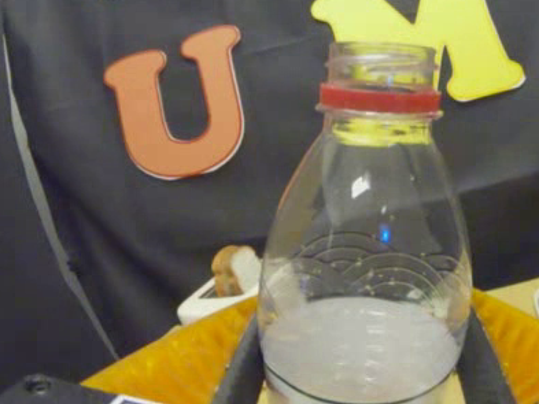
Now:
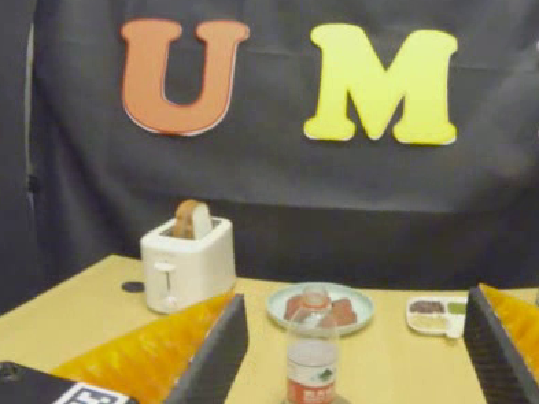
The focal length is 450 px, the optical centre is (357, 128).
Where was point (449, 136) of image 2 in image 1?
[516, 76]
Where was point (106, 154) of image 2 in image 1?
[133, 218]
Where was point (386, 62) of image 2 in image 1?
[409, 14]
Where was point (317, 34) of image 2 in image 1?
[319, 9]
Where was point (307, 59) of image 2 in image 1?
[317, 40]
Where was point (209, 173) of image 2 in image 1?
[249, 207]
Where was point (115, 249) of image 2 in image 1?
hidden
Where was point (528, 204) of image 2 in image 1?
out of view
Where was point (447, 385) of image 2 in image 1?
out of view
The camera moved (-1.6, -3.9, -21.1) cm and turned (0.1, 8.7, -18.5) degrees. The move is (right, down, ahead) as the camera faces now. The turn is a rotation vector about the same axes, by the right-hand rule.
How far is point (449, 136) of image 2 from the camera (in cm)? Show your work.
In image 1: (516, 76)
Lens distortion: too large to triangulate
Estimated depth ≈ 101.5 cm
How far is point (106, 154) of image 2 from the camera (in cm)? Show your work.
In image 1: (133, 218)
Lens distortion: too large to triangulate
Estimated depth ≈ 96.4 cm
